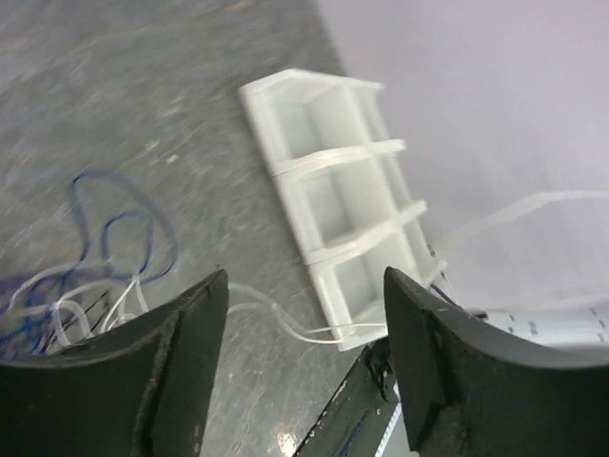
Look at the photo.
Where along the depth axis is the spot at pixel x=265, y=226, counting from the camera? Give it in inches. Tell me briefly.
The distance from the camera to the spot at pixel x=265, y=226 is 18.8in.
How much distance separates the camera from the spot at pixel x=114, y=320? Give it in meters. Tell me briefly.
Measured from the camera, the spot at pixel x=114, y=320 is 0.311m away.
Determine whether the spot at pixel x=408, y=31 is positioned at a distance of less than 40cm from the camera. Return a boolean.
false
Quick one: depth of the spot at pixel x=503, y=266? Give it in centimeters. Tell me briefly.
The depth of the spot at pixel x=503, y=266 is 81.1cm.
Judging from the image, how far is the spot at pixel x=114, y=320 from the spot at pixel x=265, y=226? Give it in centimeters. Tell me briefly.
Between the spot at pixel x=114, y=320 and the spot at pixel x=265, y=226, the distance is 21.4cm.
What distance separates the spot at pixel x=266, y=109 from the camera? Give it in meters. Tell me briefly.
The depth of the spot at pixel x=266, y=109 is 0.471m.
